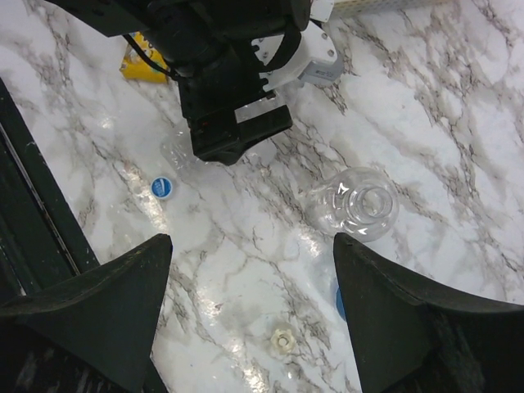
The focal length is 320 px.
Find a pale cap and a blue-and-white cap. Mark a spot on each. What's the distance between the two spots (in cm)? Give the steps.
Pale cap: at (282, 339), depth ~ 41.1 cm
Blue-and-white cap: at (161, 187), depth ~ 40.5 cm
Offset in the image plane ~ 24.8 cm
Depth offset = 41.1 - 40.5 = 0.6 cm
Distance = sqrt(offset in the image plane**2 + depth offset**2) = sqrt(24.8**2 + 0.6**2) = 24.8 cm
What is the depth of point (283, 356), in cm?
41.2
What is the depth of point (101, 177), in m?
0.420
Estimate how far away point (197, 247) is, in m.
0.417
